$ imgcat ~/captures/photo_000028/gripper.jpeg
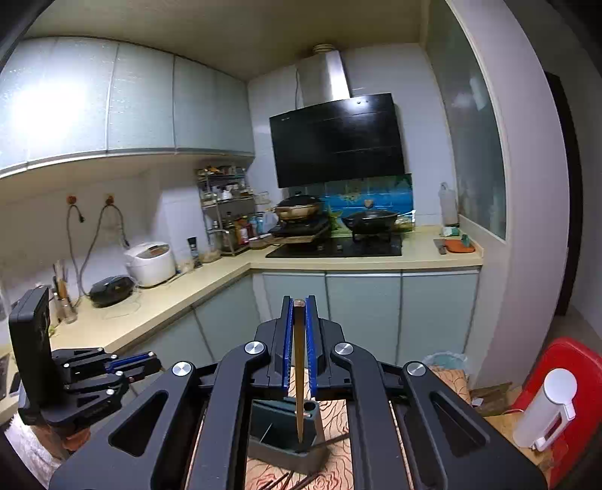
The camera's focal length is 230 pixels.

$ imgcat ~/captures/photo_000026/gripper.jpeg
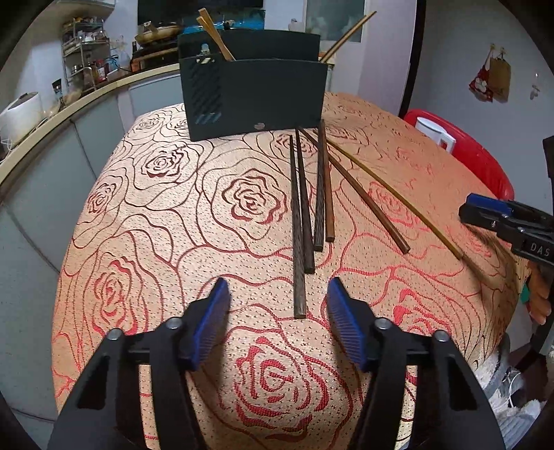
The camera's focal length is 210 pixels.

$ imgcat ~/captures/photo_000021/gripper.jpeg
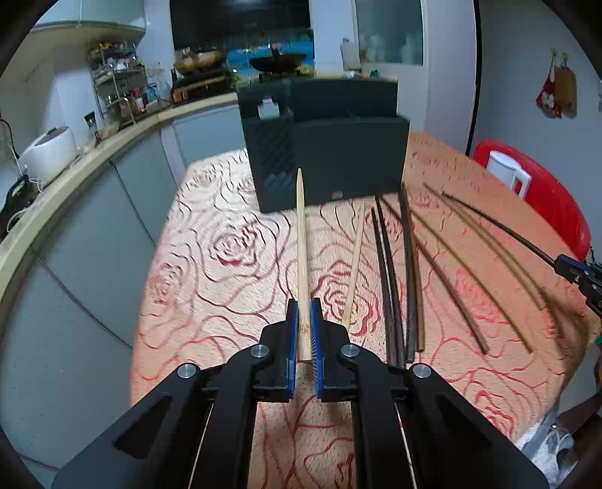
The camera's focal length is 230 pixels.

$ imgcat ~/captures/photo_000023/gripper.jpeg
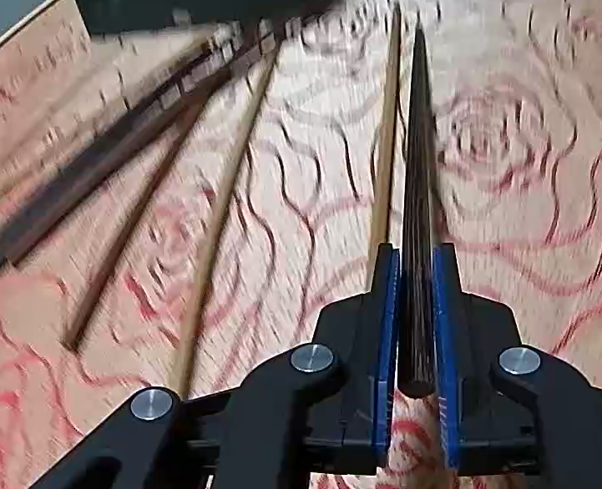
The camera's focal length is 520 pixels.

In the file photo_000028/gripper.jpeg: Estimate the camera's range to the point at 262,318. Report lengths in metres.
~1.379 m.
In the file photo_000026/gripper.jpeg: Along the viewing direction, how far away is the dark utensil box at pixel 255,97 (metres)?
~0.255 m.
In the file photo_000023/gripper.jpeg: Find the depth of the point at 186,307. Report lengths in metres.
~0.197 m.
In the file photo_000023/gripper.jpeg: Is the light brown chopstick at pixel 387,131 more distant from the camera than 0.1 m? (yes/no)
Yes.
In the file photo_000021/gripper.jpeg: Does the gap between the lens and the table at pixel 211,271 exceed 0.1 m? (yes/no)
Yes.
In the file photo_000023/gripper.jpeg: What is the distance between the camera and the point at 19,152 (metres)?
~0.298 m.
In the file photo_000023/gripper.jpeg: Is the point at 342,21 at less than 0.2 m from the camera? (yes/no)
No.
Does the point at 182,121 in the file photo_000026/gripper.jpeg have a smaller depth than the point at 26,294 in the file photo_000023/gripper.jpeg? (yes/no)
No.
